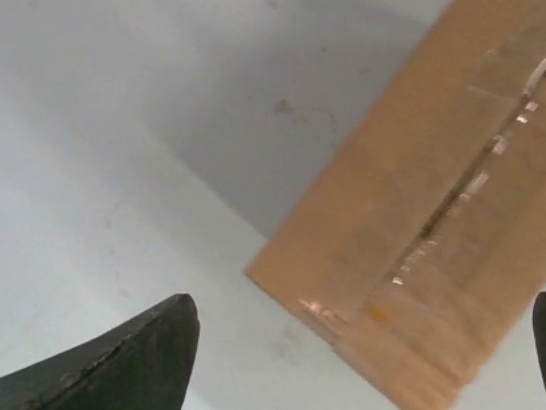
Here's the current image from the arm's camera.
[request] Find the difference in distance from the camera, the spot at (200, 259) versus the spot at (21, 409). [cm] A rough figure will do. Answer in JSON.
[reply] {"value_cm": 29}
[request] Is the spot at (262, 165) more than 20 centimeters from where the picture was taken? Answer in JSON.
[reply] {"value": true}
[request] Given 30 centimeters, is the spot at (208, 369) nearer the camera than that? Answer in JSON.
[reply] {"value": false}
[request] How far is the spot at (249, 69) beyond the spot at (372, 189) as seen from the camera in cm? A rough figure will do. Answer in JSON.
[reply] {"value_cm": 16}
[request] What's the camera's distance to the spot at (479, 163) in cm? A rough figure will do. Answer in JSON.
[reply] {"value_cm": 21}
